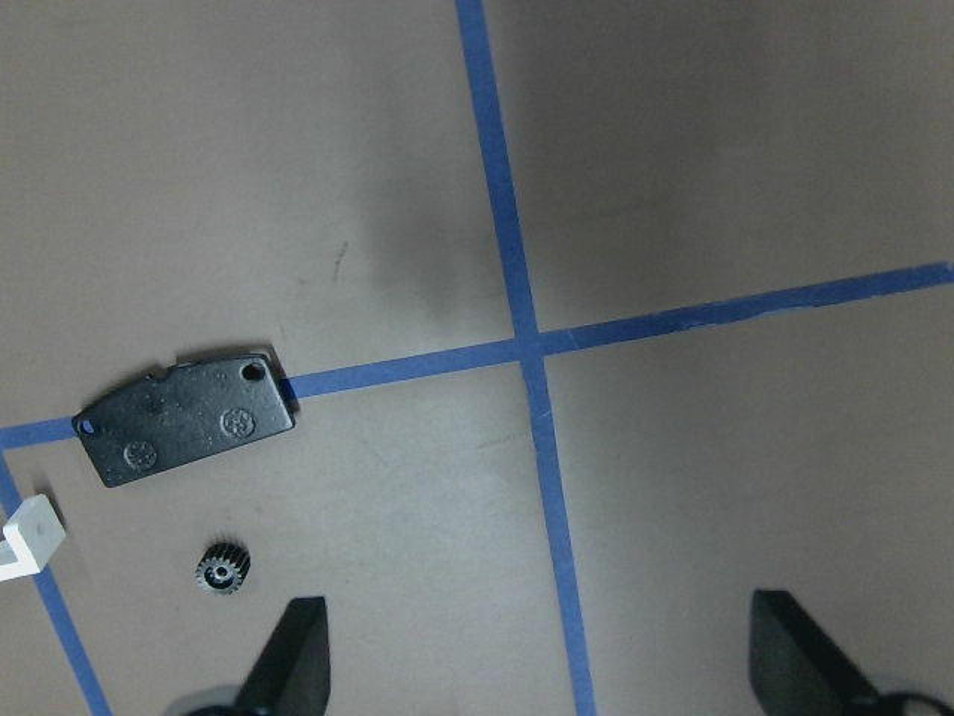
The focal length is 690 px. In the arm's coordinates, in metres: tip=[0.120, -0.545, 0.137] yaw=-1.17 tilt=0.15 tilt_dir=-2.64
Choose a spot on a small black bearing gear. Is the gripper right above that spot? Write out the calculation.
Small black bearing gear: at (224, 566)
Going straight down, the gripper lands at: (505, 404)
Offset right in the image ~ -0.128 m
Offset up in the image ~ -0.071 m
Image right, in the arm's axes = (cos(yaw), sin(yaw)) = (cos(-1.17), sin(-1.17)) = (0.390, -0.921)
Image up, in the arm's axes = (-sin(yaw), cos(yaw)) = (0.921, 0.390)
Move = offset right * image right + offset up * image up = -0.128 * (0.390, -0.921) + (-0.071) * (0.921, 0.390) = (-0.115, 0.090) m
Goal = tip + move = (0.120, -0.545) + (-0.115, 0.090) = (0.005, -0.455) m
Distance to move = sqrt((-0.115)**2 + 0.090**2) = 0.146 m
Lined up (within 0.02 m)? 0.146 >= 0.02, so no
